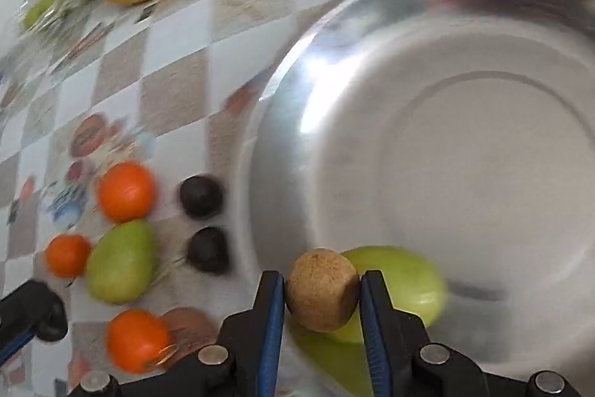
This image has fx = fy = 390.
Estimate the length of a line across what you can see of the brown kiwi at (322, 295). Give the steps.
Physical size ≈ 2.8 cm
Edge pixels: (322, 248), (322, 333)
Size in pixels = 333 − 248 = 85 px
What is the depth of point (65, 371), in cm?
21.5
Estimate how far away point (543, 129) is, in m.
0.16
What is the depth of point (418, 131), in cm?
18.7
